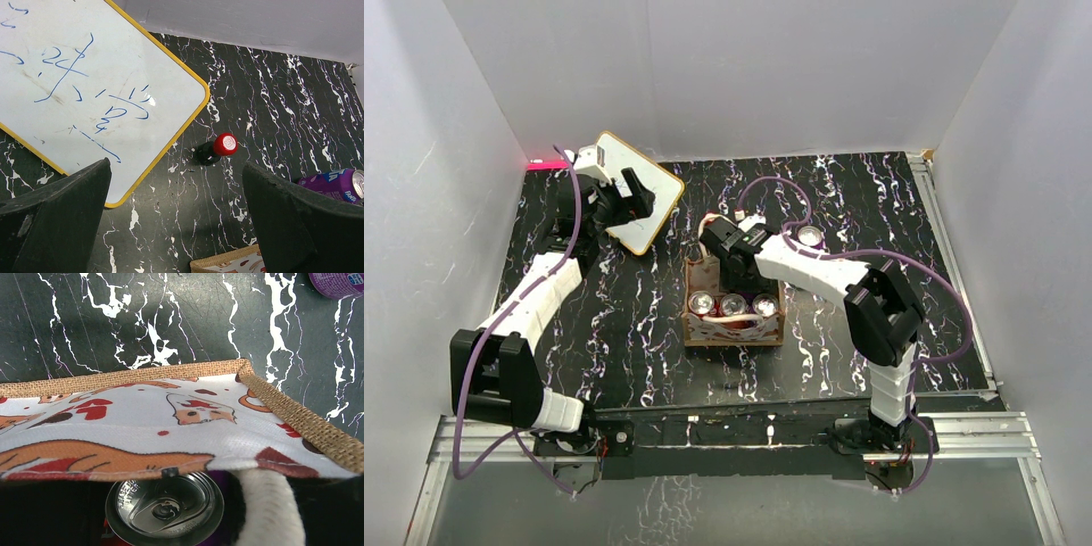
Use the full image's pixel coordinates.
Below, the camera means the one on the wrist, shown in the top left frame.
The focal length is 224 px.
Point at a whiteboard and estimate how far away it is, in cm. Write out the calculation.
Position in the image: (85, 79)
Opposite edges: (24, 146), (132, 18)
Apparent size = sqrt((132 - 24)^2 + (146 - 18)^2) = 167 px
Actual size ≈ 21.1 cm
Depth = focal length * actual size / apparent size = 224 * 21.1 / 167 = 28.3 cm
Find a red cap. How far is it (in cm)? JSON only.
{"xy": [224, 145], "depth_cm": 34.0}
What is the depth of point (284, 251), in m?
0.086
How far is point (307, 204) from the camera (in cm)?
7.3
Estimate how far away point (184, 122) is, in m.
0.285
